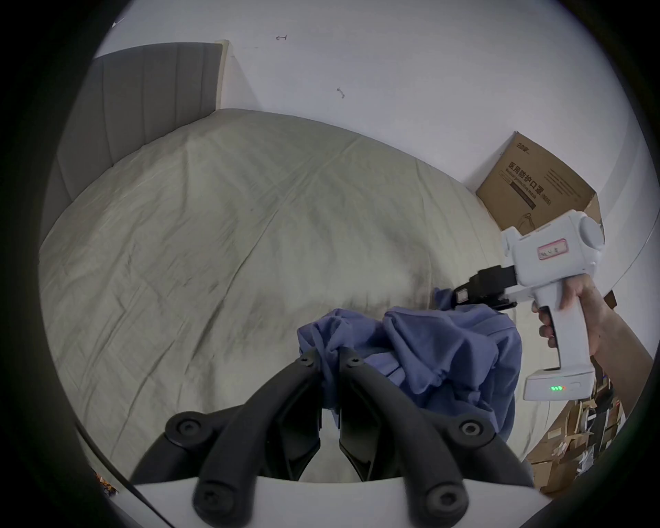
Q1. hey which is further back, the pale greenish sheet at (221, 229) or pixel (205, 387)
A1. the pale greenish sheet at (221, 229)

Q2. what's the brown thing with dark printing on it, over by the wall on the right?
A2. It's a cardboard box.

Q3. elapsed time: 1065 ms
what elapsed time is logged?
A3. The logged elapsed time is 1065 ms.

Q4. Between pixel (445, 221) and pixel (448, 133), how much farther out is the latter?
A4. about 25.6 centimetres

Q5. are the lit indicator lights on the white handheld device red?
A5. No, they're green.

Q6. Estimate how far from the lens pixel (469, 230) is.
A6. about 48.5 centimetres

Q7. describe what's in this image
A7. A black-jawed gripper and a white handheld gripper device held by a person are at a bunched-up blue-purple cloth on a bed, with a cardboard box by the white wall.

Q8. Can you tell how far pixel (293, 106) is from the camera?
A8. about 70.0 centimetres

